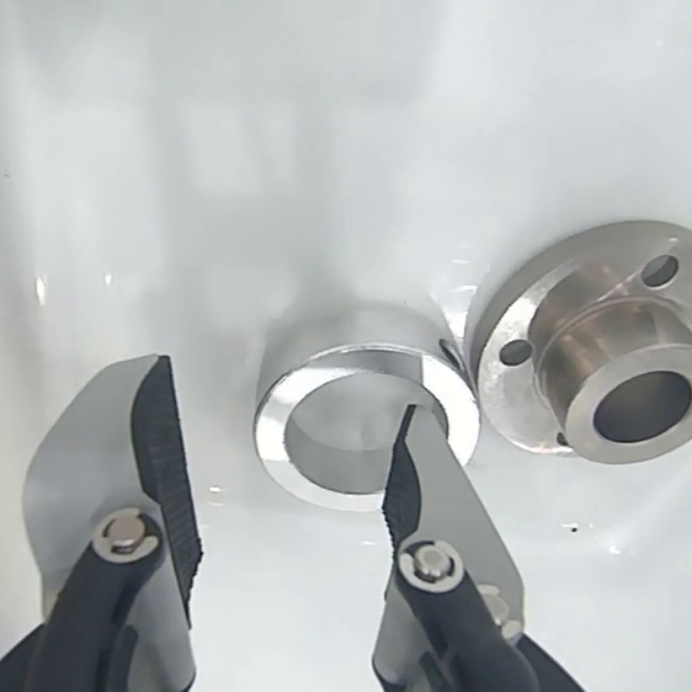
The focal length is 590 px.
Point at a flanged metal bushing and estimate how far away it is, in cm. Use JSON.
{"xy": [613, 352], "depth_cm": 10.5}
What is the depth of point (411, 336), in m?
0.122
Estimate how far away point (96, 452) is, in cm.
10.2
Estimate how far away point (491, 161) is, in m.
0.106
